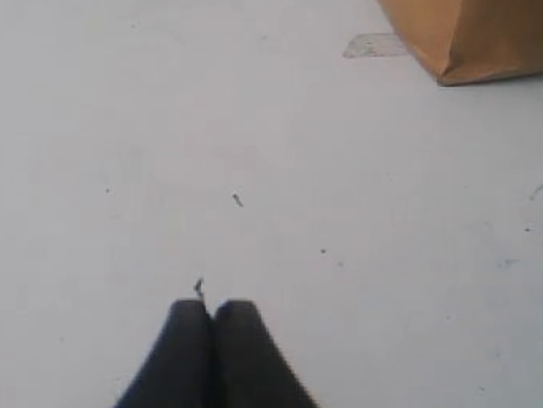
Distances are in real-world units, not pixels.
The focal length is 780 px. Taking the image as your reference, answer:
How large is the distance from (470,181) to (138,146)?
143mm

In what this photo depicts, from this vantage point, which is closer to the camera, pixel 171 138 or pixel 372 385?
pixel 372 385

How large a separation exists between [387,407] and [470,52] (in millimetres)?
180

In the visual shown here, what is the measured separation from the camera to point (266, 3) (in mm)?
430

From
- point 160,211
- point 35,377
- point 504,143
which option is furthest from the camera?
point 504,143

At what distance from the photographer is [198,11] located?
1.384 ft

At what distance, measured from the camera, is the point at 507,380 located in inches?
10.61

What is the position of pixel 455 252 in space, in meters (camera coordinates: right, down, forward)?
(0.070, 0.018, 0.308)

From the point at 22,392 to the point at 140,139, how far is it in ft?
0.42

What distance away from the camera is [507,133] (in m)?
0.36

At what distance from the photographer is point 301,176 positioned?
1.097ft

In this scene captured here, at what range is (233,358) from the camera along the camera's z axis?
0.10 meters

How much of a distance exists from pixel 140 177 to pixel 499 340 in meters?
0.15

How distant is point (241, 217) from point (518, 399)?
0.389ft

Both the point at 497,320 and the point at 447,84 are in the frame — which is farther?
the point at 447,84

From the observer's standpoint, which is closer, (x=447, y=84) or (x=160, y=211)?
(x=160, y=211)

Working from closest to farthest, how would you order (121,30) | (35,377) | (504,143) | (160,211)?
(35,377), (160,211), (504,143), (121,30)

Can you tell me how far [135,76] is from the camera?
0.38 meters

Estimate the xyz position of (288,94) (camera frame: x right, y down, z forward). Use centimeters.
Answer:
(0.8, -5.3, 37.4)

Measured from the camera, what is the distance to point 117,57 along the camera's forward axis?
39.1 cm

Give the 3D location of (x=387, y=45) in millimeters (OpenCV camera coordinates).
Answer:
(59, -82, 405)

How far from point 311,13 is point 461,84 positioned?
9.3 centimetres

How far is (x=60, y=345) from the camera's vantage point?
271 mm
